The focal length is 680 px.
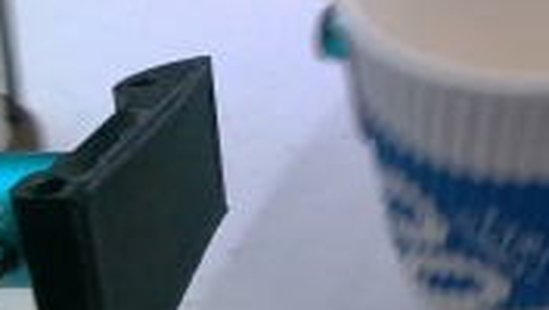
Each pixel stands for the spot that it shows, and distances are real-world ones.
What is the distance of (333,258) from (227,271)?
46mm

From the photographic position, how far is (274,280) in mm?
296

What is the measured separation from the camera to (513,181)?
10.9cm

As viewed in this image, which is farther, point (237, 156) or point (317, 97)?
point (317, 97)

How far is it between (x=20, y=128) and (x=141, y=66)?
3.64 inches

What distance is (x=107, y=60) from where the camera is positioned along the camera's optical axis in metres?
0.431

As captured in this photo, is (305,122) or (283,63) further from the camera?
(283,63)

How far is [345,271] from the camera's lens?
0.301 m

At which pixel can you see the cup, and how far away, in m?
(522, 103), 0.096 m

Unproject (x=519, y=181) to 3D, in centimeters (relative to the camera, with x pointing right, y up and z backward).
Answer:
(4.1, -0.5, -10.8)

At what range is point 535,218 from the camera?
0.115 metres

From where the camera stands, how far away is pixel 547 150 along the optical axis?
101 millimetres

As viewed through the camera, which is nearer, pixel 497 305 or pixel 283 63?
pixel 497 305

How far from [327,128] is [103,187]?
31.3cm

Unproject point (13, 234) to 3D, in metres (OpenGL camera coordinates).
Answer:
(-0.028, -0.008, -0.083)

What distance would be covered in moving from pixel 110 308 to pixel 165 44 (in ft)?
1.259

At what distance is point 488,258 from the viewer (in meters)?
0.126

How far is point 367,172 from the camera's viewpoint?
0.354 m
